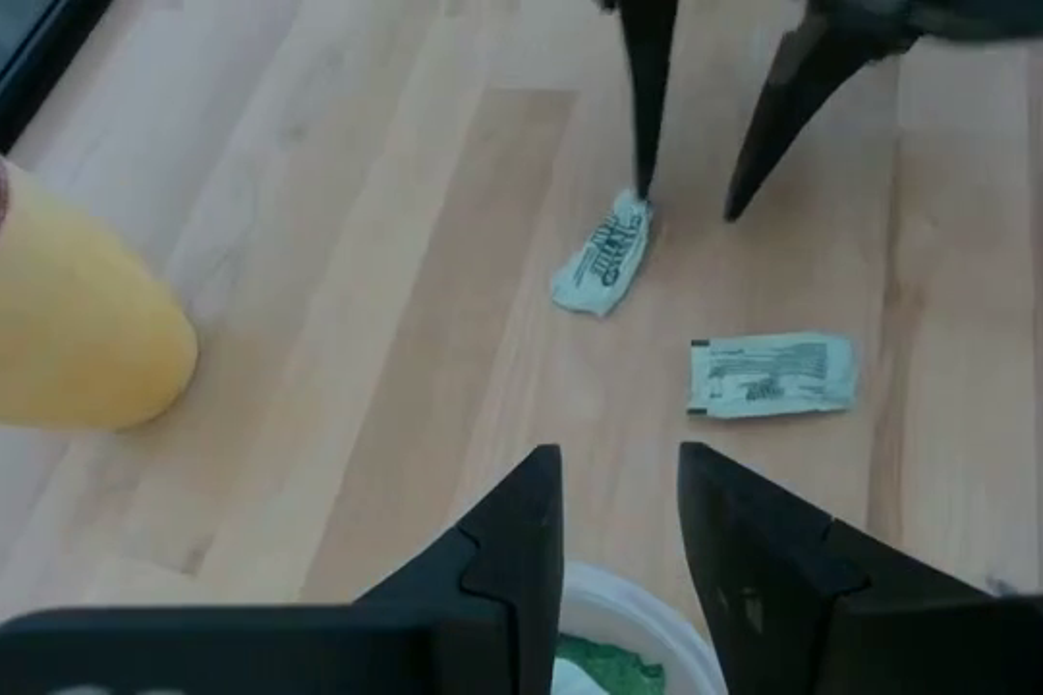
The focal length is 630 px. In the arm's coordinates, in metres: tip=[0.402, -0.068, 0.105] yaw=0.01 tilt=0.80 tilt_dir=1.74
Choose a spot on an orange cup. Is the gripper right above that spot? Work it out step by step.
Orange cup: pixel (51, 290)
Where the gripper would land: (643, 551)
Error right in the picture ≈ -0.187 m
Error up in the picture ≈ 0.076 m
Picture right, in the arm's axes = (cos(yaw), sin(yaw)) = (cos(0.01), sin(0.01)) = (1.000, 0.010)
Picture up, in the arm's axes = (-sin(yaw), cos(yaw)) = (-0.010, 1.000)
Move = error right * picture right + error up * picture up = -0.187 * (1.000, 0.010) + 0.076 * (-0.010, 1.000) = (-0.188, 0.074) m
Target = tip + move = (0.402, -0.068) + (-0.188, 0.074) = (0.214, 0.006) m
Distance to move = sqrt((-0.188)^2 + 0.074^2) = 0.202 m
Lined up (within 0.02 m)? 0.202 >= 0.02, so no
